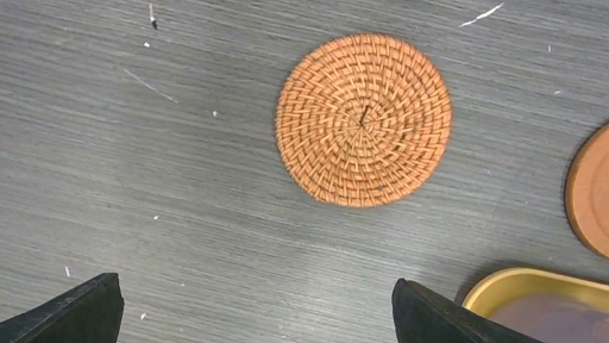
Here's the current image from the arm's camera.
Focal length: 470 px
what side of the orange-brown coaster near (604, 181) is the gripper on, horizontally speaking, in this image?
left
Up or down in the image: which way must the wicker coaster near (364, 106) move to reach the orange-brown coaster near (604, 181)?
down
Compared with the wicker coaster near (364, 106), is the orange-brown coaster near (604, 181) further right or left in the photo?
right
